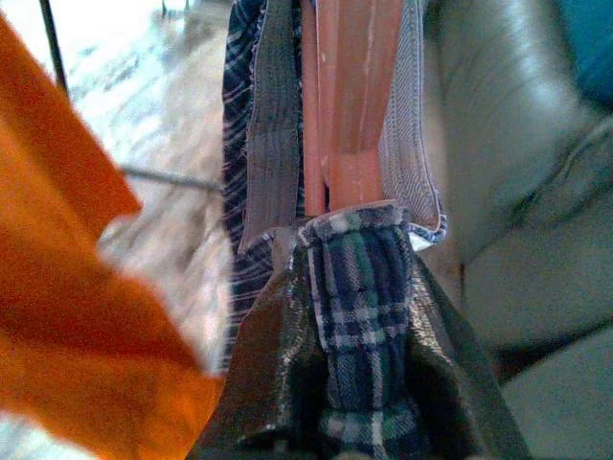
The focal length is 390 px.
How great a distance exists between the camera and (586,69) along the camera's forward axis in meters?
0.514

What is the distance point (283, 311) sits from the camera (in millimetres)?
66

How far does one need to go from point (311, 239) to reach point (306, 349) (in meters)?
0.018

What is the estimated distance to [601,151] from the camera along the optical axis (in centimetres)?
43.6

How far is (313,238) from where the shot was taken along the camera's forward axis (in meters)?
0.066

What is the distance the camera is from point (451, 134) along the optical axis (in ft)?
2.794

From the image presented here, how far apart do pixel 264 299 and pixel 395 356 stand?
0.025 m

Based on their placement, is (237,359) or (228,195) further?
(228,195)

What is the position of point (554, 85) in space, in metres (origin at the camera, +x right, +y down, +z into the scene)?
(0.355, -0.202, 0.554)

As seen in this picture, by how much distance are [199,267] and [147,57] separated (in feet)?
2.272

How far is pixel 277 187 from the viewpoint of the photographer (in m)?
0.147

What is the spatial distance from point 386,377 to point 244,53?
0.132m

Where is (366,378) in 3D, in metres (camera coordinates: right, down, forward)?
(0.009, 0.024, 0.060)

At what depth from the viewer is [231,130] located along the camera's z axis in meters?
0.166

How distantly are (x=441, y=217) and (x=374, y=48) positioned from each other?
71mm

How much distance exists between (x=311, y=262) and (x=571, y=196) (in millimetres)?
542

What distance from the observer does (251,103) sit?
0.495 ft

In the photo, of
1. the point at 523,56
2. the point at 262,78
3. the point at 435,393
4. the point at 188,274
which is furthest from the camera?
the point at 188,274

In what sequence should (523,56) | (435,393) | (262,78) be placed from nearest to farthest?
(435,393) → (262,78) → (523,56)

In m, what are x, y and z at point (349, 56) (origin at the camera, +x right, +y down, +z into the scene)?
(0.007, -0.028, 0.064)

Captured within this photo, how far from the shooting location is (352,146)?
0.070 meters

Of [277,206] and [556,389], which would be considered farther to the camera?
[556,389]

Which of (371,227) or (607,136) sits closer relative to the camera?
(371,227)
